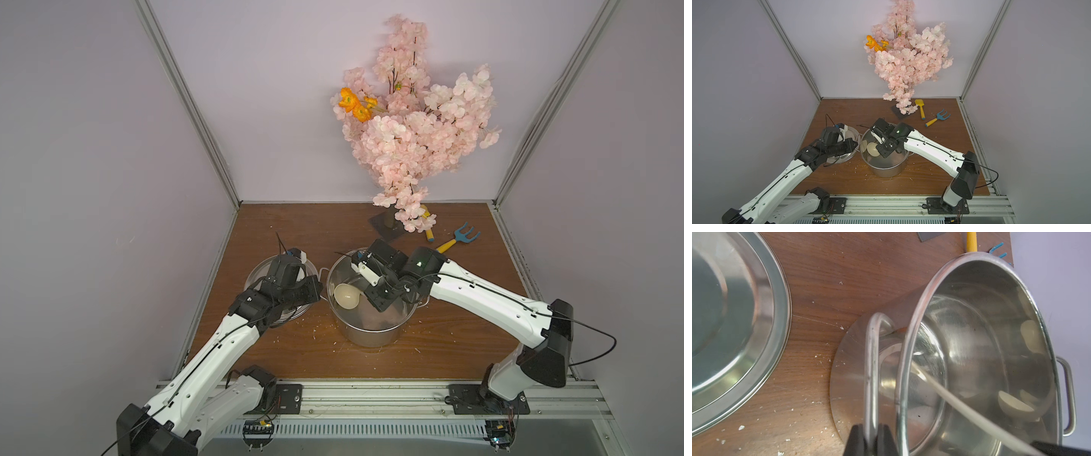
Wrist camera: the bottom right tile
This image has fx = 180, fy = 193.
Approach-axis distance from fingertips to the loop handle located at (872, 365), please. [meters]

0.012 m more.

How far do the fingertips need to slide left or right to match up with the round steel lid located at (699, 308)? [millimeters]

Maybe 184 mm to the left.

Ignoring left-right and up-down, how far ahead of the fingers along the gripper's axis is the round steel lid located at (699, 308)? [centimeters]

Close to 11.4 cm.

